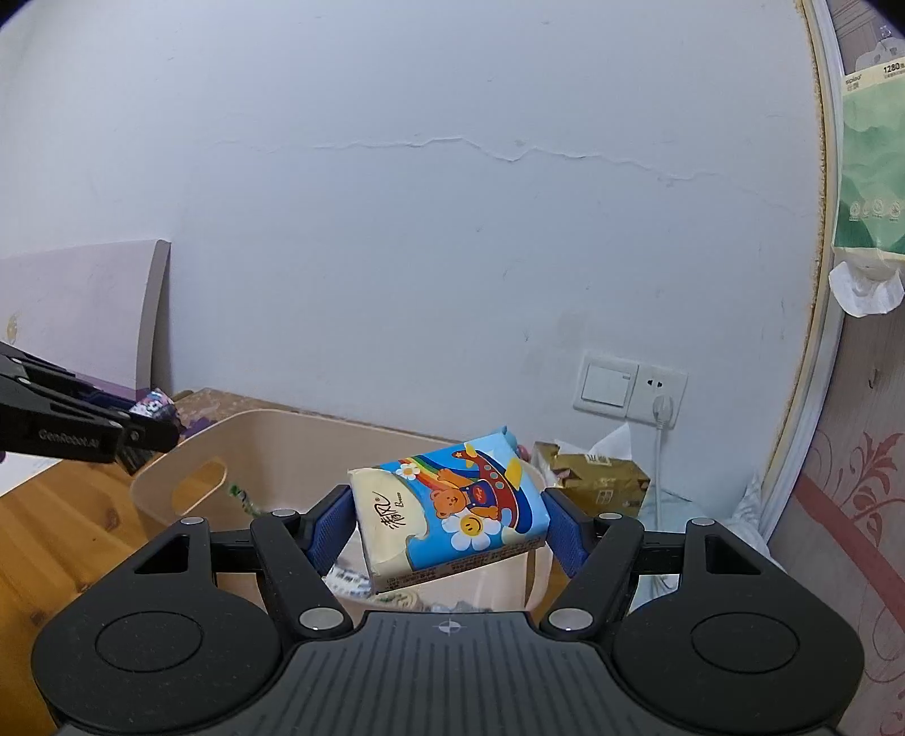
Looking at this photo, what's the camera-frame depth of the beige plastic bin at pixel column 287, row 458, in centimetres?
41.2 centimetres

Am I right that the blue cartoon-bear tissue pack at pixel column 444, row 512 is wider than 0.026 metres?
Yes

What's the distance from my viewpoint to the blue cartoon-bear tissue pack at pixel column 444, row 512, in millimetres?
126 millimetres

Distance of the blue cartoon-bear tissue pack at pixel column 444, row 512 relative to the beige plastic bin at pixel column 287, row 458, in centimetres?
33.3 centimetres

